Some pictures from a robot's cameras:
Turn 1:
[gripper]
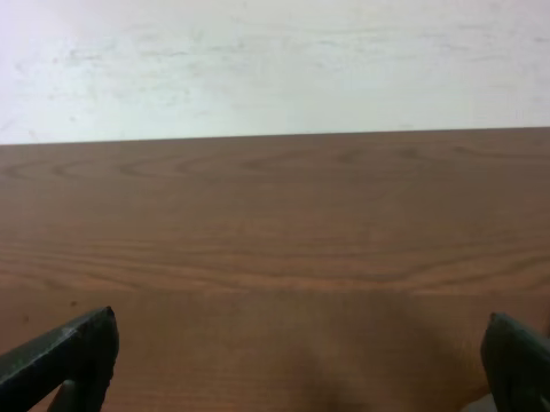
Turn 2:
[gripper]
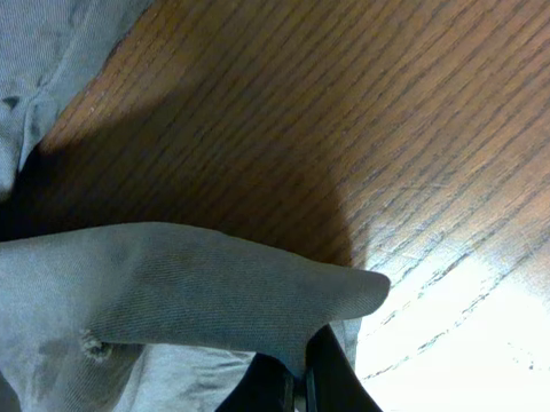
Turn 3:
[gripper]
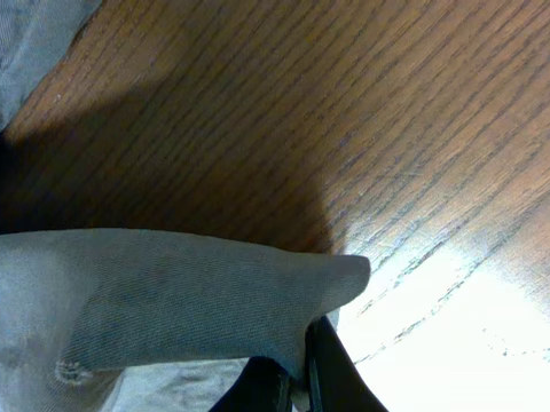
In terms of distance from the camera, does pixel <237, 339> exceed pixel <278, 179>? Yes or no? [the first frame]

no

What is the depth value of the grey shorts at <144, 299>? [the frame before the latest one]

3.8 inches

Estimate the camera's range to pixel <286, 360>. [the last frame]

2.7 inches

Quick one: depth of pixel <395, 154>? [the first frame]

20.5 inches

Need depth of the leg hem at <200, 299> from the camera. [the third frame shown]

3.6 inches

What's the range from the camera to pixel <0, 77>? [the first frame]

25.2 inches

